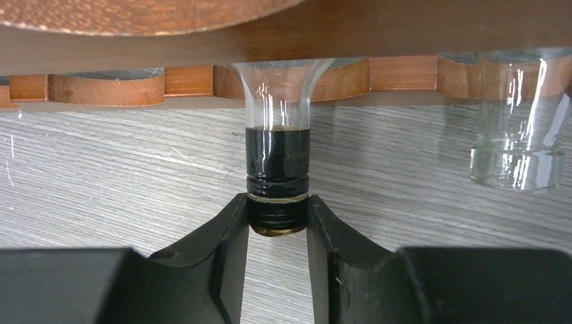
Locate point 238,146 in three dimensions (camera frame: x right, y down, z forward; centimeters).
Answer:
(-2.7, -1.2, 18.0)

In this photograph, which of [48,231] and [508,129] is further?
[48,231]

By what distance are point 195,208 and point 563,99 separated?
0.627ft

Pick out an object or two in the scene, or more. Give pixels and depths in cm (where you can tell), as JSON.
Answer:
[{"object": "rack", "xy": [108, 88], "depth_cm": 16.6}, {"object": "clear glass bottle", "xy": [278, 163]}]

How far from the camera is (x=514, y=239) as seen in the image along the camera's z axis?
154 mm

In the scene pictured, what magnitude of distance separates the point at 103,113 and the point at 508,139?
23.0 cm

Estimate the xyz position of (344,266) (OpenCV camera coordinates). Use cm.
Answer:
(1.3, 2.2, 6.2)

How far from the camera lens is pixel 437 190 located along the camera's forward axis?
15.9 cm

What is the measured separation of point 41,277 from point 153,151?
17.2 centimetres

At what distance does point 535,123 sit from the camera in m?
0.11

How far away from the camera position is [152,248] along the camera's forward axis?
201 millimetres

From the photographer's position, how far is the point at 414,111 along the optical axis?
0.16 metres

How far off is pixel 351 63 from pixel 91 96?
0.14 meters

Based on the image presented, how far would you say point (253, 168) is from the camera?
0.13 meters

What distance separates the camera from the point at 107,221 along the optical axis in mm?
206

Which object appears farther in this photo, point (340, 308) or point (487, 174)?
point (487, 174)

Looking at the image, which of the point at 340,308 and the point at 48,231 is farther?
the point at 48,231

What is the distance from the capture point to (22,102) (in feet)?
0.53
